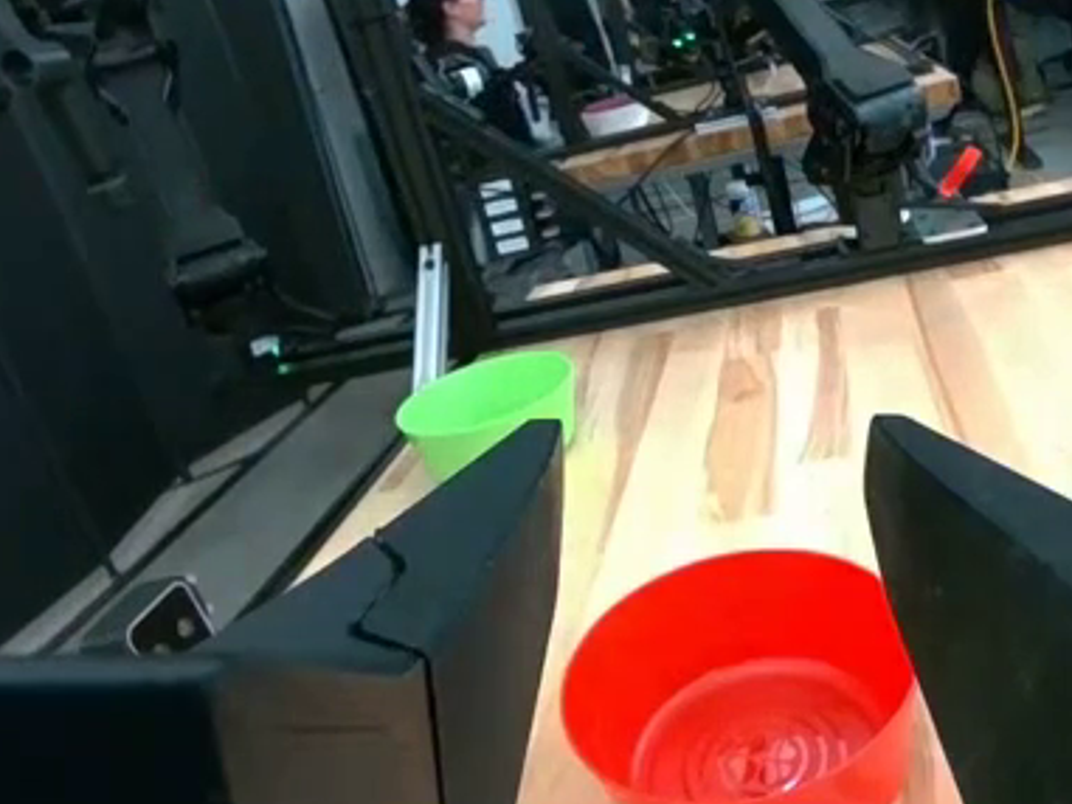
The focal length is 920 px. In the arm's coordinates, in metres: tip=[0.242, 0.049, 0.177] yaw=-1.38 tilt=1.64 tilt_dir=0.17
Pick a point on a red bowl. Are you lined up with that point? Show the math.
Red bowl: at (741, 670)
Where the gripper would land if lowered straight down: below the picture
Offset right in the picture: about -0.028 m
Offset up in the picture: about 0.205 m
Picture right, in the arm's axes = (cos(yaw), sin(yaw)) = (cos(-1.38), sin(-1.38)) = (0.190, -0.982)
Picture up, in the arm's axes = (-sin(yaw), cos(yaw)) = (0.982, 0.190)
Move = offset right * picture right + offset up * picture up = -0.028 * (0.190, -0.982) + 0.205 * (0.982, 0.190) = (0.196, 0.066) m
New position = tip + move = (0.242, 0.049) + (0.196, 0.066) = (0.438, 0.115) m
Distance to move = sqrt(0.196^2 + 0.066^2) = 0.207 m
Lined up (within 0.02 m)? 0.207 >= 0.02, so no
